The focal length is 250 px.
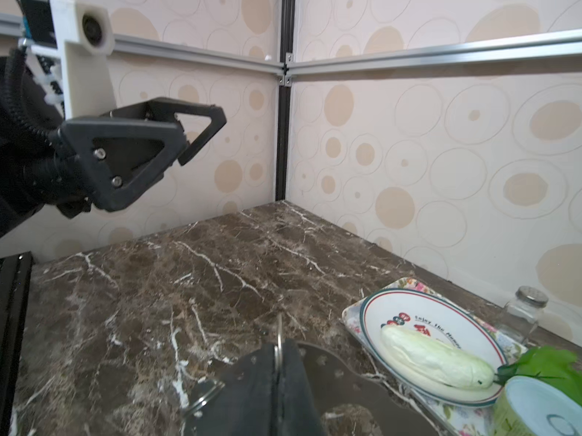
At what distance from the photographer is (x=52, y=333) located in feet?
1.191

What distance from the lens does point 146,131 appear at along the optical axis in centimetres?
16.7

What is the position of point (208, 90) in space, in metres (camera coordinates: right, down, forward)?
(-0.233, -0.335, 0.681)

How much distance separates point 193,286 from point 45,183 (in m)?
0.304

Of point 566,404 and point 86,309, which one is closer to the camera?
point 566,404

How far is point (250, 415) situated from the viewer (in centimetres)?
6.2

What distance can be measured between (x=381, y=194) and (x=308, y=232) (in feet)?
0.725

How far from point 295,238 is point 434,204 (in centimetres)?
34.3

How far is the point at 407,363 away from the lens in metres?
0.340

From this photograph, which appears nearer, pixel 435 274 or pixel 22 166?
pixel 22 166

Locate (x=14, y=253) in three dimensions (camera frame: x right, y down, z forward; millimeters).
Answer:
(-616, 73, 516)

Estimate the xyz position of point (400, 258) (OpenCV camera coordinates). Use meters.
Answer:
(0.269, 0.094, 0.628)

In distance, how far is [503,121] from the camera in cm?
47.3

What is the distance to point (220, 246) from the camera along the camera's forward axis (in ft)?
2.003

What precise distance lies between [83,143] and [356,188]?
66.4 centimetres

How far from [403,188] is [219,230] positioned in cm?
49.5

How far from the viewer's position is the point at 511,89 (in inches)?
17.92

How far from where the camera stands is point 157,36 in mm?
564

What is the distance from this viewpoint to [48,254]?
1.813ft

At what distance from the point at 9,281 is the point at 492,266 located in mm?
963

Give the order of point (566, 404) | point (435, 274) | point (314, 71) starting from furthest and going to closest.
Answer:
1. point (314, 71)
2. point (435, 274)
3. point (566, 404)

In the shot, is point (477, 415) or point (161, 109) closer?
point (161, 109)

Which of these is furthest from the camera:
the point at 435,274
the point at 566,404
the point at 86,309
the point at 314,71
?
the point at 314,71
